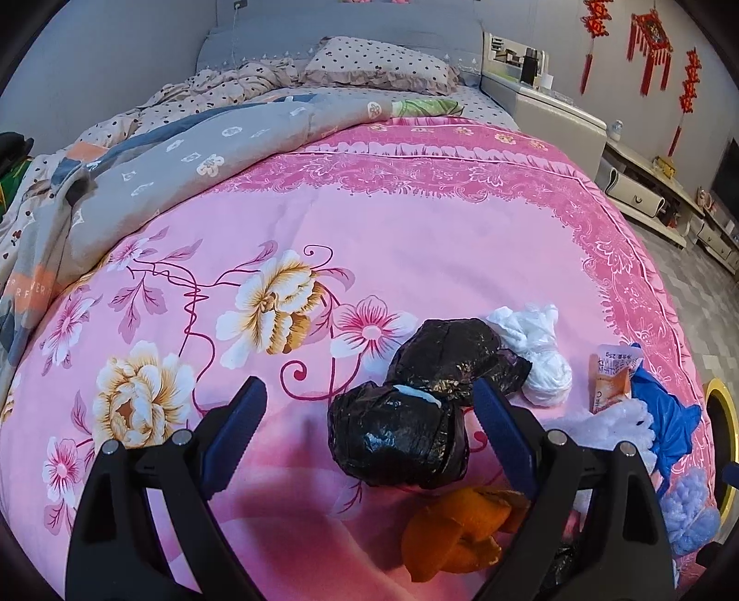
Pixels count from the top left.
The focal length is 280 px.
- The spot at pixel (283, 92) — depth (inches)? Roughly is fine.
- approximately 39 inches
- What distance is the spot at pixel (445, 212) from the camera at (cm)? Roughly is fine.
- approximately 29 centimetres
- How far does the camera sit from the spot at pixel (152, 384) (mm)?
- approximately 159 millimetres
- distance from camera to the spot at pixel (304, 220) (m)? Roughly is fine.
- approximately 0.28 metres
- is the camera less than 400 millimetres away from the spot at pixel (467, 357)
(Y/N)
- Y
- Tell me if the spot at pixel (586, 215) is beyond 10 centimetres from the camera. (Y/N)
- Y
